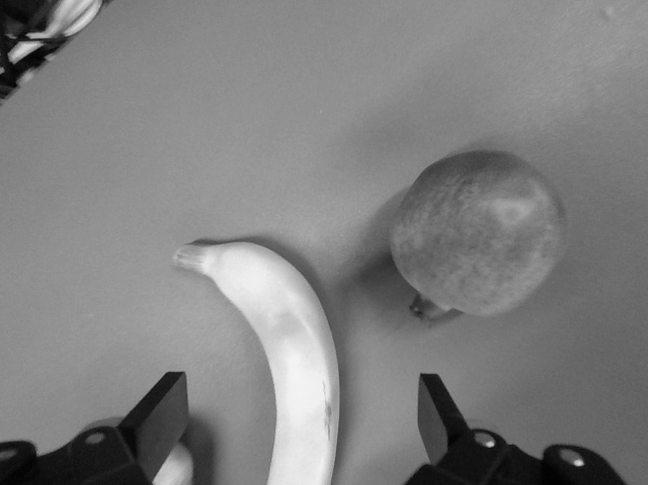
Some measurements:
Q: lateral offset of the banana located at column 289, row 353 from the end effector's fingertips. 0.4 inches left
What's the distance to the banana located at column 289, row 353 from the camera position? 8.0 inches
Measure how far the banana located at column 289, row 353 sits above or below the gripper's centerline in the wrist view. 0.1 inches up
